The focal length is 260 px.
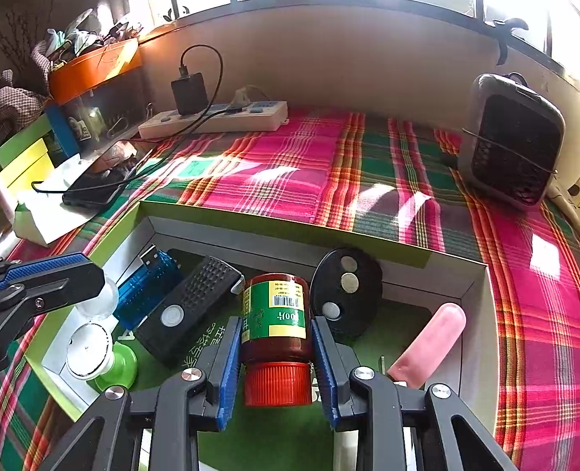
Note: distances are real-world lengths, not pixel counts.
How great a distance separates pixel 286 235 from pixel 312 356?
0.075m

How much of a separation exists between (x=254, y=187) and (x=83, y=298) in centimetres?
17.1

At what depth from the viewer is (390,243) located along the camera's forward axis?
13.2cm

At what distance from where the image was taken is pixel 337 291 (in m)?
0.125

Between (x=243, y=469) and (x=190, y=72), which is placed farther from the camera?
(x=190, y=72)

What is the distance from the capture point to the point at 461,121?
333 millimetres

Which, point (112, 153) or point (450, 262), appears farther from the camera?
point (112, 153)

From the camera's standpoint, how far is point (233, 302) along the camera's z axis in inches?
5.86

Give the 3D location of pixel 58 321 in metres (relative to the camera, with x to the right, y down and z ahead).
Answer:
(-0.148, 0.051, 0.109)

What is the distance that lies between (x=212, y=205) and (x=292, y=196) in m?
0.070

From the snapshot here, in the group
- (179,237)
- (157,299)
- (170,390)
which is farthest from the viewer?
(179,237)

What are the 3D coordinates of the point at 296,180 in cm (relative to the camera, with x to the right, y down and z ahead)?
(0.6, -5.2, 24.0)

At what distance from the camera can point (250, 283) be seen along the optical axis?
11.4cm

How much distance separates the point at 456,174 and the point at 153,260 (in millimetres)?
315

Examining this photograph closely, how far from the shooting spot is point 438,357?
95 millimetres

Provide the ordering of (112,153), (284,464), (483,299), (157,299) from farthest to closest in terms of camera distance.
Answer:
(112,153) > (157,299) > (483,299) > (284,464)

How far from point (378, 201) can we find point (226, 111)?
260mm

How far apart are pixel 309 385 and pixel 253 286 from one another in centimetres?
4.9

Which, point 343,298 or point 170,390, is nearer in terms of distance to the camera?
point 170,390

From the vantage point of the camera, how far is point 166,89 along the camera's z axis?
0.476 m

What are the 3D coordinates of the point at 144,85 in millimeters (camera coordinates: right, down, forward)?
(-336, -370, 476)

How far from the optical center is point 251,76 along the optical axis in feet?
1.355

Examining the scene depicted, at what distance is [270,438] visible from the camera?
94 mm
